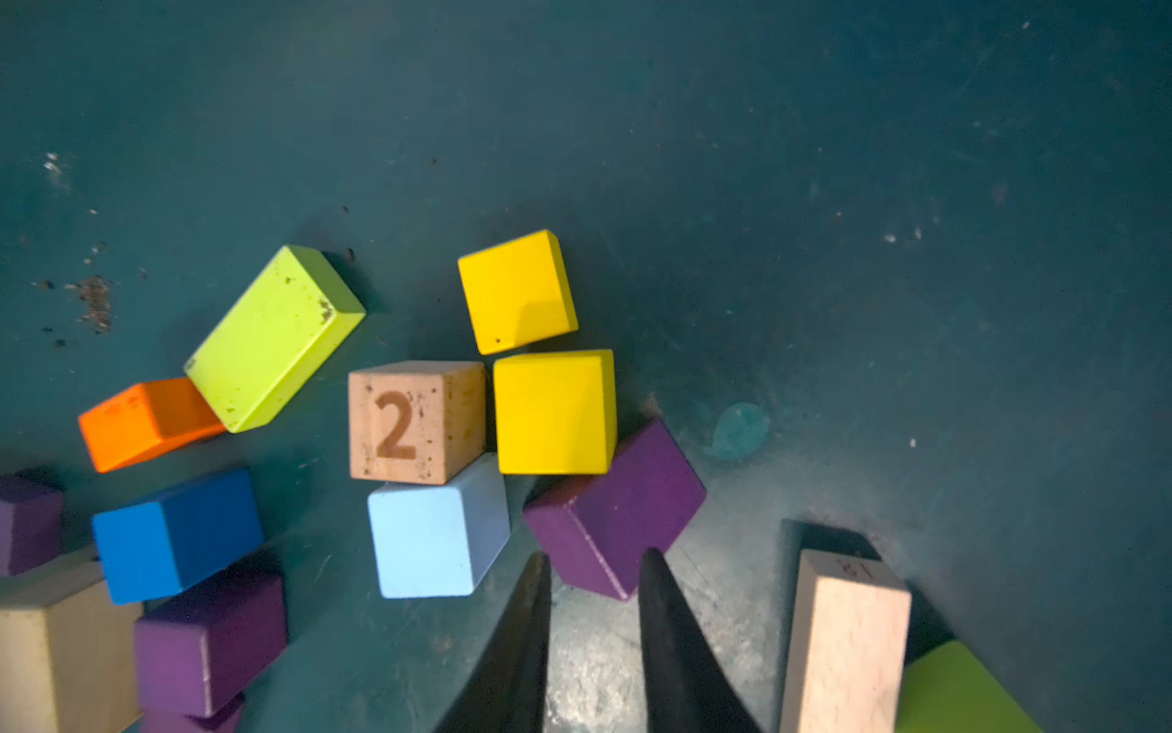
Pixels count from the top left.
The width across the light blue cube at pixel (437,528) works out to 4.0 cm.
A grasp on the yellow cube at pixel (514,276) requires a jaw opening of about 3.1 cm.
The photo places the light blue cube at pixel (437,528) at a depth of 11.5 cm.
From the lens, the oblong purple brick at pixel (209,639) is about 13.5 cm away.
